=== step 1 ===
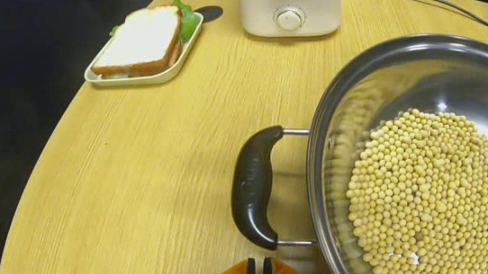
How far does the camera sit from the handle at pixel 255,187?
5.7 inches.
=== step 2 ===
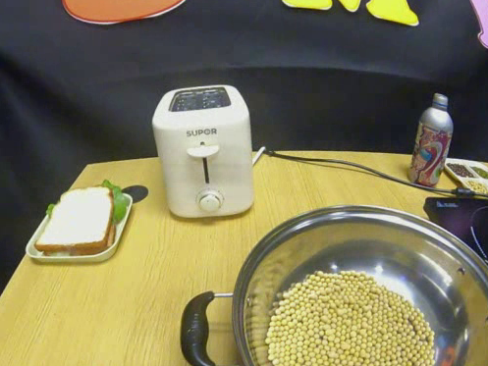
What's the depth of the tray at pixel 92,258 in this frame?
12.8 inches.
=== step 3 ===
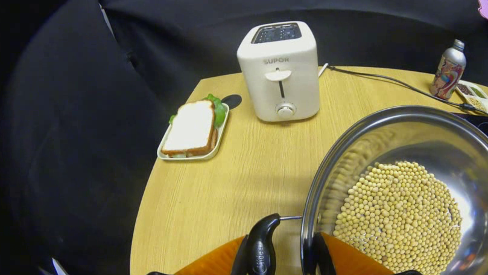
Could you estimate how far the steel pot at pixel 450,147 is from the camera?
4.8 inches.
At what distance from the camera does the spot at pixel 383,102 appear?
11.2 inches.
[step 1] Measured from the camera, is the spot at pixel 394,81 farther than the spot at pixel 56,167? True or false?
False.
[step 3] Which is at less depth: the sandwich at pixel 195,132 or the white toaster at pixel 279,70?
The white toaster.
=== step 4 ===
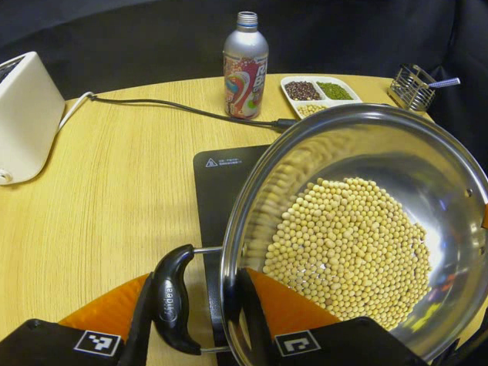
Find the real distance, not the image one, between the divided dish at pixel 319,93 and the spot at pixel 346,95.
1.7 inches.
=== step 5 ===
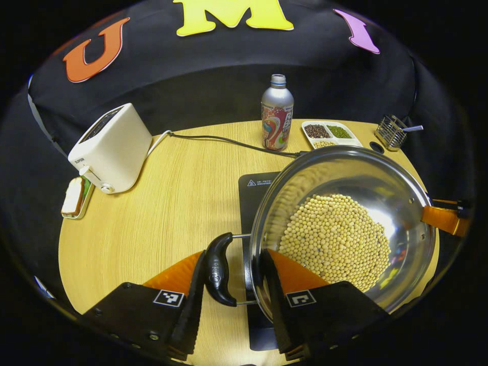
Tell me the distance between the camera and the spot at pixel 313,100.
16.8 inches.
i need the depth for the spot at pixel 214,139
12.8 inches.
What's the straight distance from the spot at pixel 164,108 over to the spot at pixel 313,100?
18.3 inches.
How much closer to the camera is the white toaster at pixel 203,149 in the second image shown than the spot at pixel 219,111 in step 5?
3.1 inches.
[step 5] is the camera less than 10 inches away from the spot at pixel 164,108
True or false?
False.
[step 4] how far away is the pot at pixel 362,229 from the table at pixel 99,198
10.0 inches.
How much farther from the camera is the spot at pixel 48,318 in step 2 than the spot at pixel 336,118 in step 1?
3.5 inches.
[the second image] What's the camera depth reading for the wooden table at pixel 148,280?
12.2 inches.
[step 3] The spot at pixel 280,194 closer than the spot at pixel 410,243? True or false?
False.
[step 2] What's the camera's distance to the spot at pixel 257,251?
10.0 inches.
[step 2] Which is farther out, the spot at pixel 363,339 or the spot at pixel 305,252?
The spot at pixel 305,252.
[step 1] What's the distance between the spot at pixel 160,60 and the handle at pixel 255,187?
8.0 inches.
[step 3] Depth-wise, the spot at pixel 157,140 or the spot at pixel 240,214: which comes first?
The spot at pixel 240,214.
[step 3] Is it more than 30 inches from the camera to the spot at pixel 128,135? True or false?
False.
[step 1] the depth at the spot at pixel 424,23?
12.2 inches.
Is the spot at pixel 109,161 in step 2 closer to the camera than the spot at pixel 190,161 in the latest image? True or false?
False.
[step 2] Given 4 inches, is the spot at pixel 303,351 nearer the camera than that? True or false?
False.
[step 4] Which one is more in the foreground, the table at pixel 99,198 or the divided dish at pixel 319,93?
The table.
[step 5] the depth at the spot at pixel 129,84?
11.9 inches.
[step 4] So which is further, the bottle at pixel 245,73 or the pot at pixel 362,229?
The bottle.
